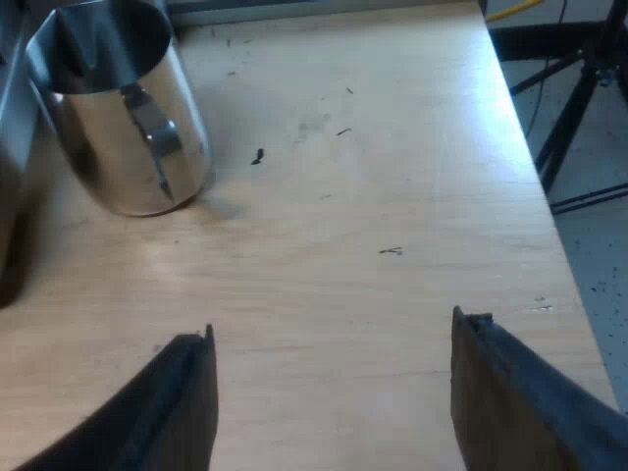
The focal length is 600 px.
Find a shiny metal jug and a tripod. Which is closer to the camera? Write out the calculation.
Shiny metal jug: at (108, 76), depth: about 32.1 cm
Tripod: at (572, 36), depth: about 131.2 cm
Comparison: 32.1 < 131.2
Closer: shiny metal jug
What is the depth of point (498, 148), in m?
0.365
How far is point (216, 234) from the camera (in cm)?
34.0
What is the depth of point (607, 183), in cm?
118.3
